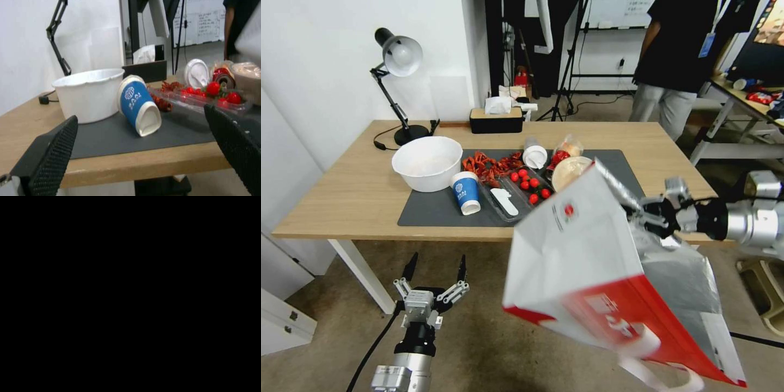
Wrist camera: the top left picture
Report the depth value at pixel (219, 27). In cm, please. About 261.6cm from the camera.
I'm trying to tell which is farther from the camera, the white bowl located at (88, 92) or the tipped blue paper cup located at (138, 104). The more distant is the white bowl.
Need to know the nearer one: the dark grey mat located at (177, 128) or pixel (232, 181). The dark grey mat located at (177, 128) is closer.
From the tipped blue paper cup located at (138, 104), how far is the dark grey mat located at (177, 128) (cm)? approx 9.6cm
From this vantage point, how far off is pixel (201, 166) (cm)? I'd estimate 24.8cm.
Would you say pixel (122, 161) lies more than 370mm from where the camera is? no
